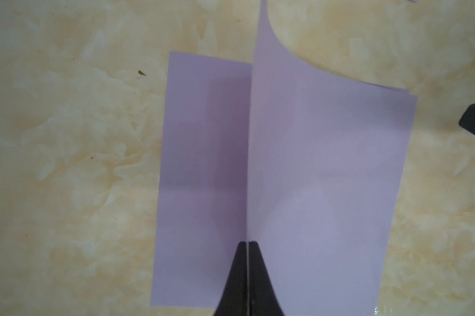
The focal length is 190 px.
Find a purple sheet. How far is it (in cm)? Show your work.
Position in the image: (332, 222)
Edge pixels: (163, 143), (403, 161)
Apparent span = √((403 − 163)² + (161 − 143)²) = 241 px
Actual span ≈ 20.5 cm
Depth = focal length × actual span / apparent span = 190 × 20.5 / 241 = 16.2 cm
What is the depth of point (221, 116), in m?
0.15
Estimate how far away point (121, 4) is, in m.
0.14
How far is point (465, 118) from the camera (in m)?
0.12
